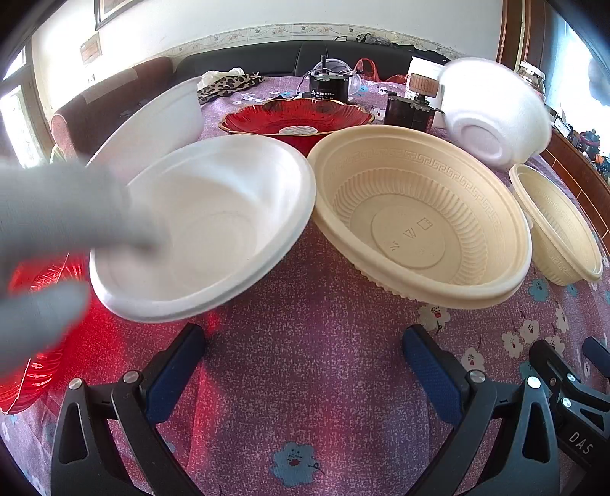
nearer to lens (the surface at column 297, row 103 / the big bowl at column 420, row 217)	the big bowl at column 420, row 217
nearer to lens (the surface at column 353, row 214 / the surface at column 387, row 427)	the surface at column 387, row 427
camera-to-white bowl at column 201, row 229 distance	13.8 centimeters
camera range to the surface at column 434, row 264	13.2 centimeters
